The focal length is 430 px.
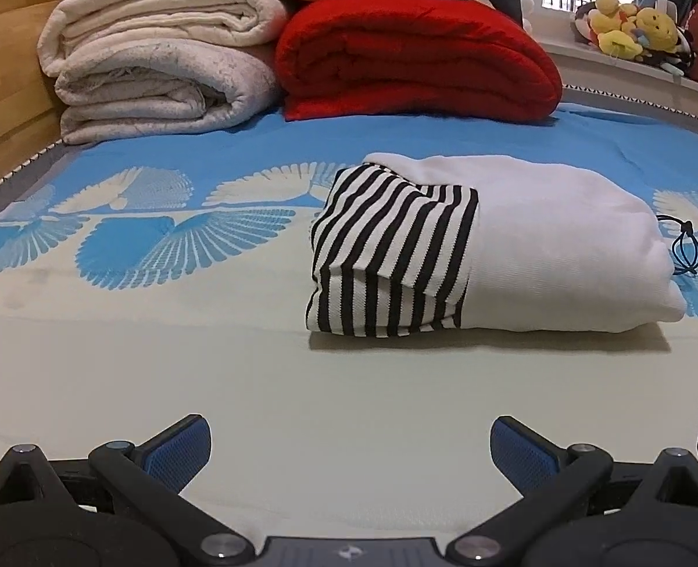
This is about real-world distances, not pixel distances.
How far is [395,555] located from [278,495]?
0.19 meters

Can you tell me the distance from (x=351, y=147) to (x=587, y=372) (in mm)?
530

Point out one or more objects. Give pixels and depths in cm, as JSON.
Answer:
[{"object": "red blanket", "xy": [412, 66], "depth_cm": 77.1}]

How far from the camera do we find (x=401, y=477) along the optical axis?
229 mm

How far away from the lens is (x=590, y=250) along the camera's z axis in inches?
11.33

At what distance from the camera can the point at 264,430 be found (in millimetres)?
263

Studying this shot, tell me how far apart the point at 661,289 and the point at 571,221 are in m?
0.09

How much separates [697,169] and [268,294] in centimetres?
89.0

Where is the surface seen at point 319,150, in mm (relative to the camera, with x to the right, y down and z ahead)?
(-47, -218, 687)

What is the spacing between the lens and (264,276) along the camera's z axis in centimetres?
40.4

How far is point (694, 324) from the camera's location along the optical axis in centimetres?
31.7

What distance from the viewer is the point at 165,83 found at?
2.629ft

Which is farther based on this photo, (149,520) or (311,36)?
(311,36)

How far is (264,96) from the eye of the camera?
2.732ft

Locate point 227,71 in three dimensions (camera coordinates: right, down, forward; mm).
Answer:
(-238, -422, 763)

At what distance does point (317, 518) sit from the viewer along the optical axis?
213 millimetres

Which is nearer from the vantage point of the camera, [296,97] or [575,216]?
[575,216]

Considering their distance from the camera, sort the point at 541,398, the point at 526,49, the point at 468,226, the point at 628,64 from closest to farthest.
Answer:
1. the point at 541,398
2. the point at 468,226
3. the point at 526,49
4. the point at 628,64
